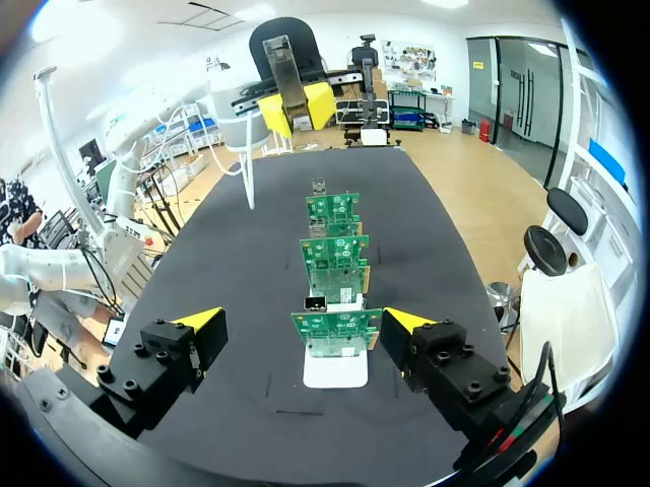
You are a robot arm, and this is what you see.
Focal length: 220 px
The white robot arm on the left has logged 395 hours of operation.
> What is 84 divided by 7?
12
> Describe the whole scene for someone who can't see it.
A wide-angle view shows a bright workshop or lab with a long dark table in the middle, where several green circuit boards stand in a row. Black gripper fingers with yellow tips reach in from the lower corners, and a white robot arm stands on the left. Around the room are chairs, shelves, a glass door and a person seated at the left edge.
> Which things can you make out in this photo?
There are green circuit boards, a dark table, black gripper fingers with yellow tips, a white robot arm, chairs, stools, shelves and a glass door.
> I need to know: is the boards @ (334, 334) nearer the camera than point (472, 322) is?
Yes.
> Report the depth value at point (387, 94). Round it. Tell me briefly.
Somewhere near 285 centimeters.
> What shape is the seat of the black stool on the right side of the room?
The stool's seat is round.
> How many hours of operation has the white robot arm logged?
395 hours
